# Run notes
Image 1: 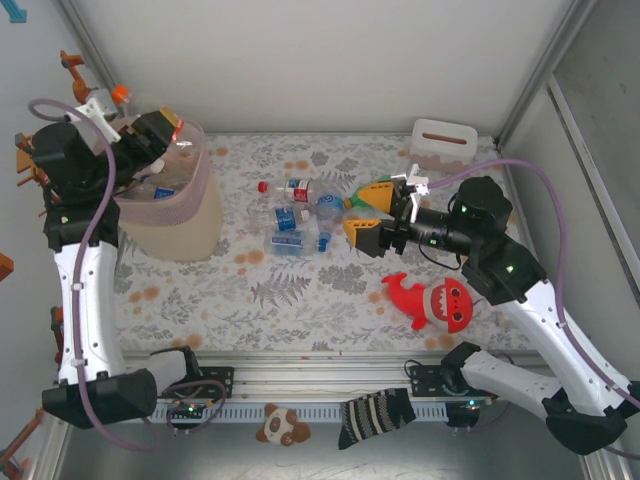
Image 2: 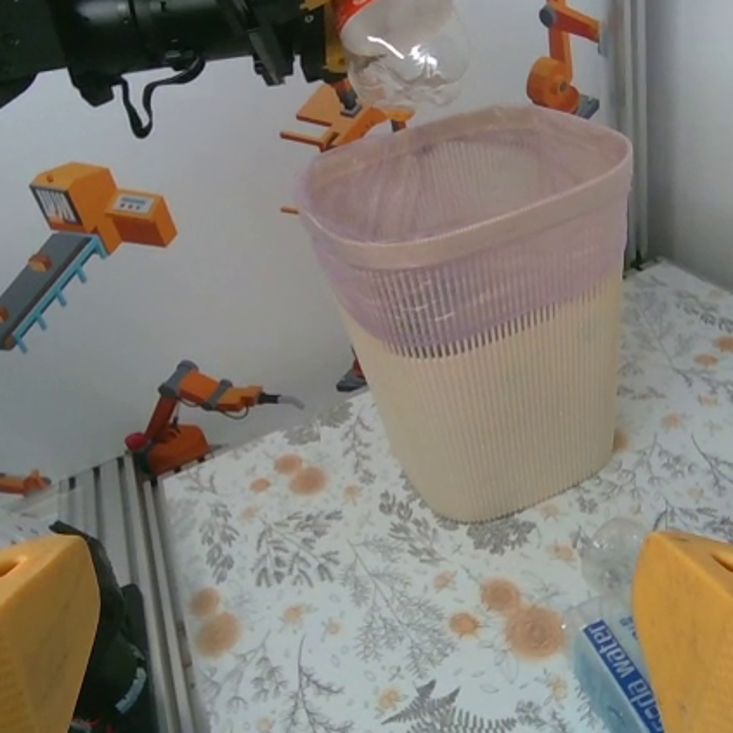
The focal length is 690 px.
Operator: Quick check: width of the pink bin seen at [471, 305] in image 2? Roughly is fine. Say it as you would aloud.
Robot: Two hundred seventeen millimetres.
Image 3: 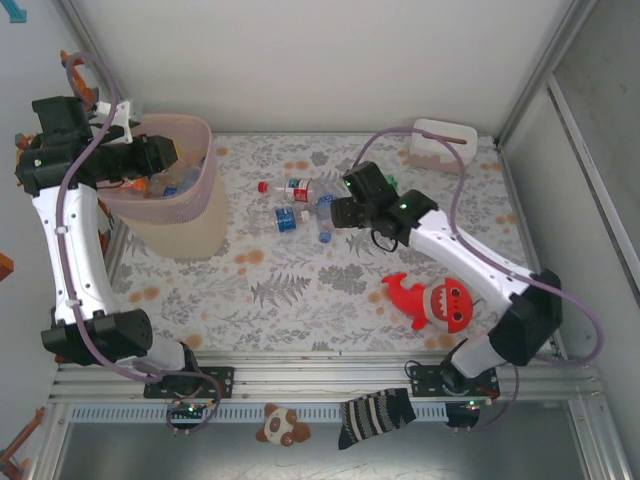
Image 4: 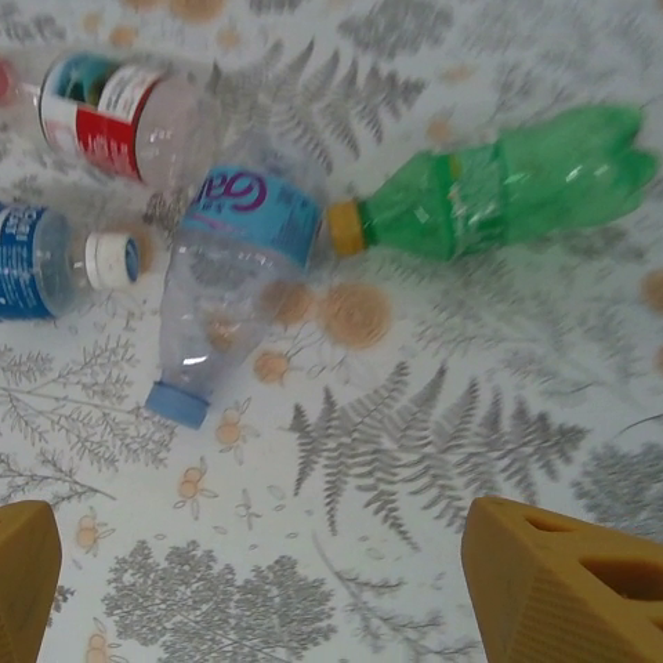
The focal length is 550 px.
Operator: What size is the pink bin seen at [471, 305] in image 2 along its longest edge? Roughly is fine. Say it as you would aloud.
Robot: Three hundred sixty-seven millimetres.
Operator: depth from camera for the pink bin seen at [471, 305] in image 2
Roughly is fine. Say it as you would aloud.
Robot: Four hundred seventy millimetres.
